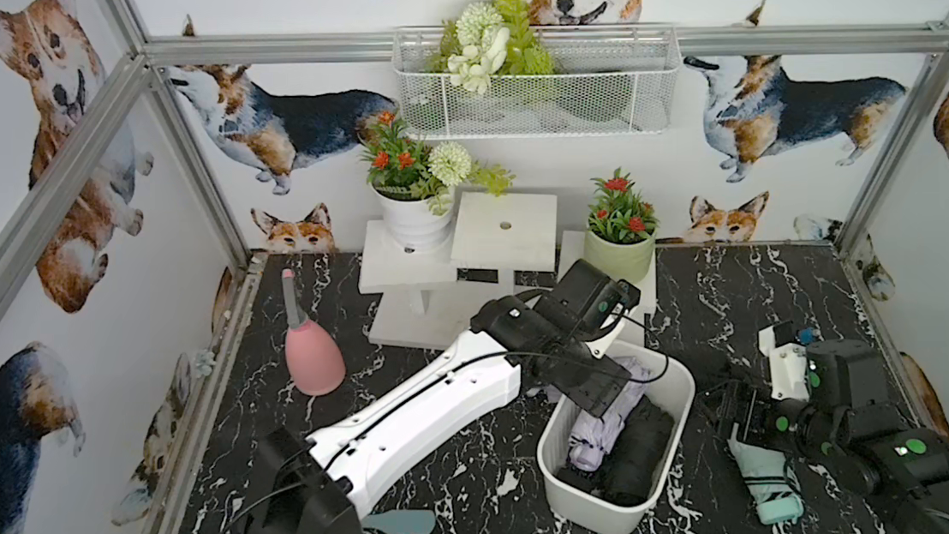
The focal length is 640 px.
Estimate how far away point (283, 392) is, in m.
1.04
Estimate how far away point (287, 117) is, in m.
1.04
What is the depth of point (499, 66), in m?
0.81
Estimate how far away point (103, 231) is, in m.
0.86
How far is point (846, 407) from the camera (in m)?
0.60
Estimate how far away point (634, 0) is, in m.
0.92
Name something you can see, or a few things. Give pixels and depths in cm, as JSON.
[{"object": "mint green folded umbrella", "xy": [766, 473], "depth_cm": 90.1}, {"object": "pink bulb squeeze bottle", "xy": [316, 365], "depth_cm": 99.8}, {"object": "white pot red flowers", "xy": [412, 190], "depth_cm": 90.5}, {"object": "green fern white flowers", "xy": [486, 39], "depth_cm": 80.7}]
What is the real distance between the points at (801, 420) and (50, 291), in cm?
86.1
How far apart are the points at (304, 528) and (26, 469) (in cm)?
47.6
